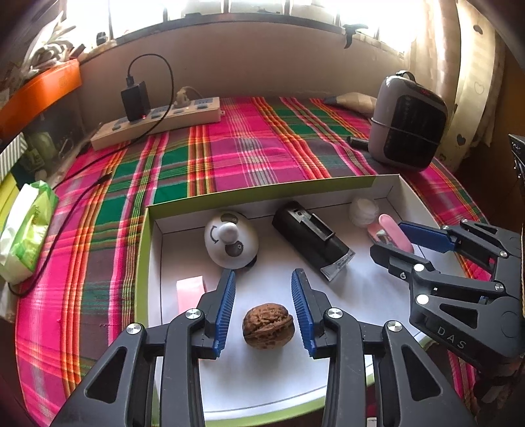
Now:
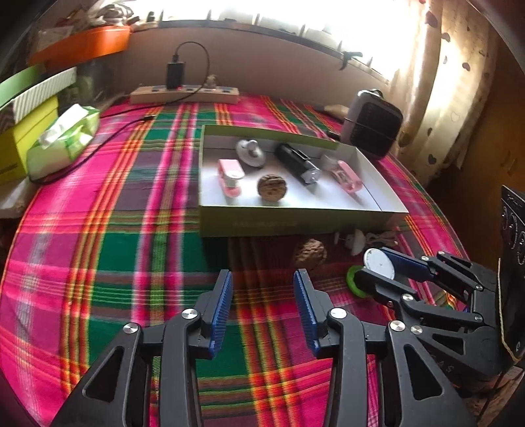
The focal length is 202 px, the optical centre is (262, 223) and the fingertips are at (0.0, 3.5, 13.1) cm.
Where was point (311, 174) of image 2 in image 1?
[337, 266]
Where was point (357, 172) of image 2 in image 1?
[400, 212]
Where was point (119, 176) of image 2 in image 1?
[74, 300]
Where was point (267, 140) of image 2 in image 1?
[260, 201]
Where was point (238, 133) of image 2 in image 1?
[209, 203]
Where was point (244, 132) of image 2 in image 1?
[220, 199]
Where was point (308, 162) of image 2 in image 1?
[333, 241]
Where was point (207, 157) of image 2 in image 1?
[167, 255]
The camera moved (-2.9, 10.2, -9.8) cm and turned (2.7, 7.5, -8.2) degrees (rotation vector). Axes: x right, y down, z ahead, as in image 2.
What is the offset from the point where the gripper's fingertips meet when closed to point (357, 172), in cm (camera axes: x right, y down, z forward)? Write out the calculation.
In image 1: (400, 212)
Lens distortion: too large to triangulate
Depth by eye ≈ 29.6 cm
Right of the camera ≈ 15.4 cm
Down from the camera ≈ -8.3 cm
From the fingertips = (right, down, depth) − fingertips = (15.4, -8.3, 29.6) − (0.0, 3.5, 13.1) = (15.4, -11.8, 16.5) cm
If I closed now, would that point be between the fingertips? no
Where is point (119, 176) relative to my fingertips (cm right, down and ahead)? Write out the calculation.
In image 1: (74, 300)
Lens distortion: too large to triangulate
Depth by eye ≈ 18.5 cm
Right of the camera ≈ -16.3 cm
Down from the camera ≈ -5.3 cm
From the fingertips = (right, down, depth) − fingertips = (-16.3, -5.3, 18.5) − (0.0, 3.5, 13.1) = (-16.3, -8.8, 5.4) cm
If I closed now, would that point be between the fingertips? no
